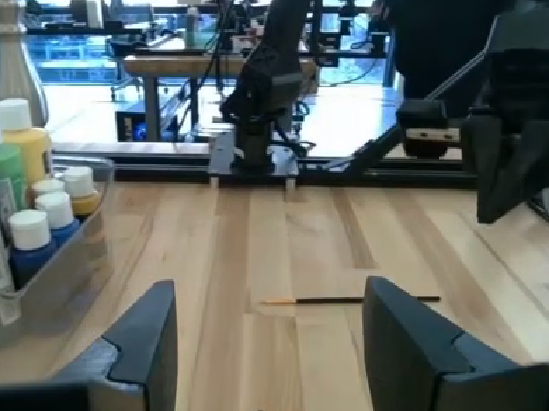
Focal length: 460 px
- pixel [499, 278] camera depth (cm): 46.5
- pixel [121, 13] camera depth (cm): 338.1
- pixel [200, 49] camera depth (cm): 191.4
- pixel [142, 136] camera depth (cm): 239.4
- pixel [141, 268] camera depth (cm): 44.4
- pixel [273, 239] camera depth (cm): 51.2
